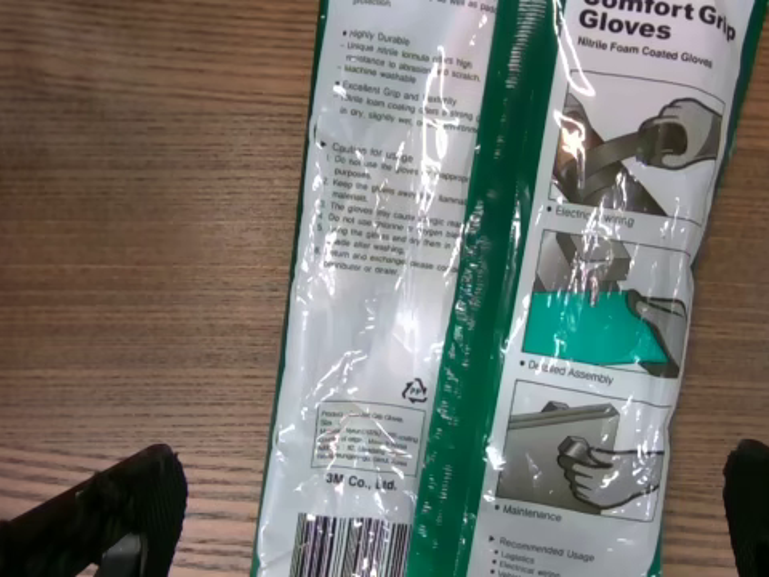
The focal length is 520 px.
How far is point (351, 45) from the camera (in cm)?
15.4
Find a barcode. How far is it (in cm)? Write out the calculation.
Pixel: (346, 547)
Edges: (295, 545), (407, 551)
Apparent size = sqrt((407 - 295)^2 + (551 - 545)^2) = 112 px
Physical size: about 3.6 cm
Depth = focal length * physical size / apparent size = 520 * 3.6 / 112 = 16.7 cm
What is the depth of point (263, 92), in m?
0.169
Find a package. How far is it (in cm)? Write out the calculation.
Pixel: (507, 201)
Edges: (294, 261), (690, 310)
Apparent size = sqrt((690 - 294)^2 + (310 - 261)^2) = 399 px
Physical size: about 12.3 cm
Depth = focal length * physical size / apparent size = 520 * 12.3 / 399 = 16.0 cm
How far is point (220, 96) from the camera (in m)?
0.169
